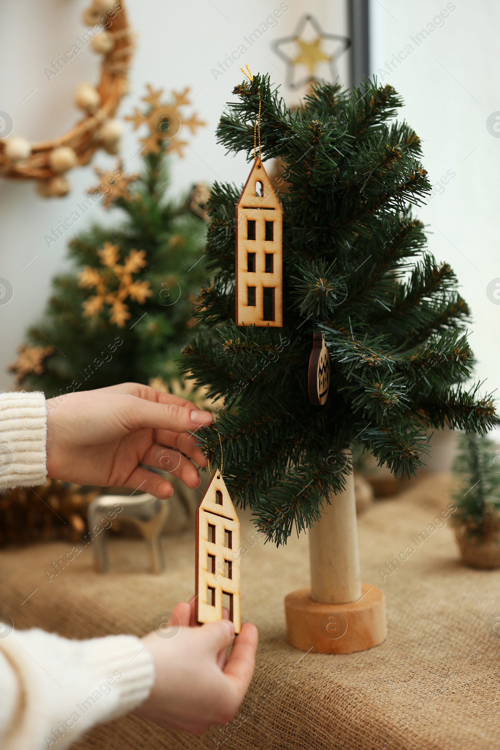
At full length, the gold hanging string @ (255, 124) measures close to 5.8 cm.
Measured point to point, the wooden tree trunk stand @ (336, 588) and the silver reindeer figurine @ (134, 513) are 24.5 cm apart.
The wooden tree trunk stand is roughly 6.0 cm across.
